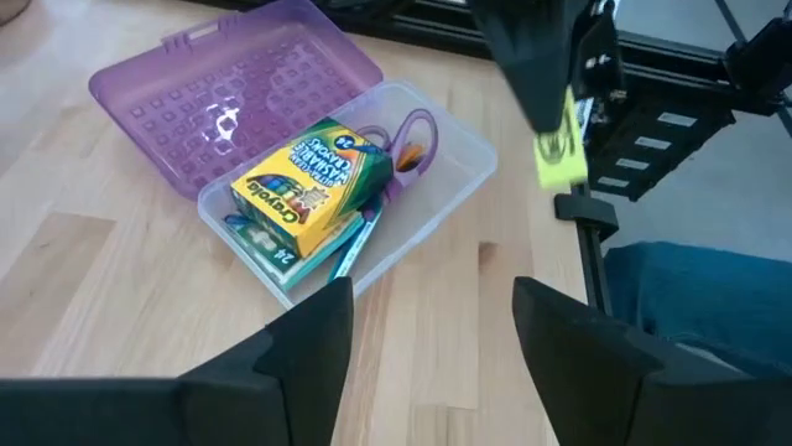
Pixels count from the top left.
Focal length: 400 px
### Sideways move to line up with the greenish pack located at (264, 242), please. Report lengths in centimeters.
Centering the tool tip on the greenish pack located at (264, 242) calls for a sideways translation of 10.3 cm to the left.

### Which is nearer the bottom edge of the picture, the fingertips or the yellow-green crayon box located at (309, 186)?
The fingertips are nearer the bottom of the picture than the yellow-green crayon box located at (309, 186).

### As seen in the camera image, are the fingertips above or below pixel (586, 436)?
The fingertips appear above pixel (586, 436) in the camera image.

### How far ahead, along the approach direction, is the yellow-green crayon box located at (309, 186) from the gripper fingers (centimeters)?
The yellow-green crayon box located at (309, 186) lies ahead of the gripper tips, along the gripper axis, by 18.2 cm.

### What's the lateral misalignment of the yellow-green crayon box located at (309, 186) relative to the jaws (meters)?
Measured left/right from the fingertips, the yellow-green crayon box located at (309, 186) sits 0.075 m to the left.

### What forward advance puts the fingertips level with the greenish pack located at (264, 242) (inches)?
Along the tool axis, the greenish pack located at (264, 242) sits beyond the tool tip by 6.2 in.

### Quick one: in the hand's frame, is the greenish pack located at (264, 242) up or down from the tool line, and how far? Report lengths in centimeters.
The up/down offset of the greenish pack located at (264, 242) from the tool axis, in the gripper's frame, is 4.9 cm down.

